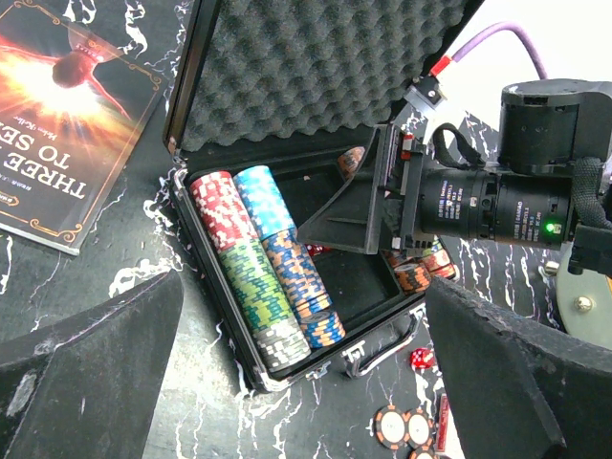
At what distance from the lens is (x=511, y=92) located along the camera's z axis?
10.59 inches

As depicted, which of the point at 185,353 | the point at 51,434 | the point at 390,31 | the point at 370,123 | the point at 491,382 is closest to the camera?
the point at 51,434

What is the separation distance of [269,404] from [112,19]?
41.5 cm

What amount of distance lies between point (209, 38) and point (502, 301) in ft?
1.722

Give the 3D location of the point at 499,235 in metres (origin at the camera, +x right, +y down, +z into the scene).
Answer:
(0.143, 0.005, 0.304)

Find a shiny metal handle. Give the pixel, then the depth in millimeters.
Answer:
(384, 355), 432 millimeters

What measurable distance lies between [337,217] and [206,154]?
13.3cm

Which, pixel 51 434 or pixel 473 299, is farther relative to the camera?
pixel 473 299

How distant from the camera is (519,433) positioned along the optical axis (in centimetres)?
8.3

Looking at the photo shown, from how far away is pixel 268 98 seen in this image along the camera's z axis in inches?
14.89

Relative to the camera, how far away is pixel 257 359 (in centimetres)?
32.9

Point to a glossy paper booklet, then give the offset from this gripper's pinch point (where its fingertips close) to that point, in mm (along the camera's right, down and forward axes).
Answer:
[24, 125], offset (-225, -103, 182)

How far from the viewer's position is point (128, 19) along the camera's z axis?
1.447 ft

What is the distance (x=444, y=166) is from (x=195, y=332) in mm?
244

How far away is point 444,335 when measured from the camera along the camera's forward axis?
0.128 m

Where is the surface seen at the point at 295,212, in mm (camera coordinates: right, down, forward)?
(-12, -18, 445)

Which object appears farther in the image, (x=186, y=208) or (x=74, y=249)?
(x=186, y=208)

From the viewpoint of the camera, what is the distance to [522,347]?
0.273 feet

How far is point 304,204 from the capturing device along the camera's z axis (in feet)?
1.501
